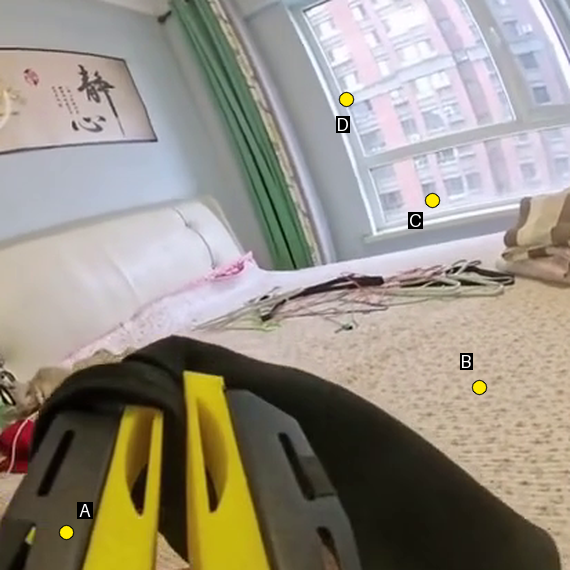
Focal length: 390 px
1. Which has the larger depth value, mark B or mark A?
mark B
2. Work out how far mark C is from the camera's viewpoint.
approx. 3.46 m
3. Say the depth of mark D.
approx. 3.49 m
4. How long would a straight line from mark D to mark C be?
approx. 1.16 m
